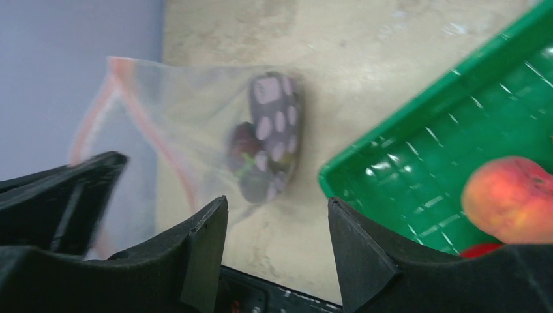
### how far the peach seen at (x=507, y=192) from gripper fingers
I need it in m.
0.201 m

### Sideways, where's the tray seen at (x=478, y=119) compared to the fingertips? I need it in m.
0.214 m to the right

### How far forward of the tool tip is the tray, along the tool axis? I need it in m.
0.156 m

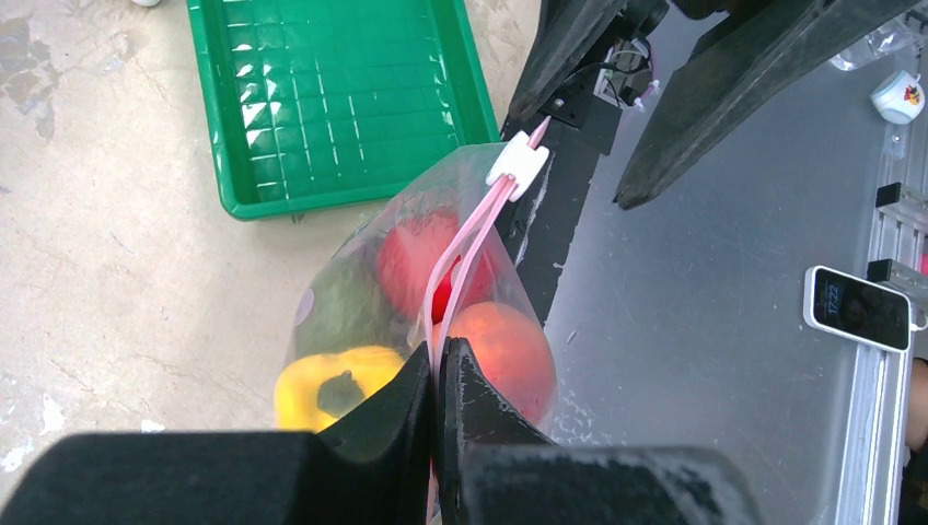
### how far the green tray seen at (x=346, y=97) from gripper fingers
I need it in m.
0.397 m

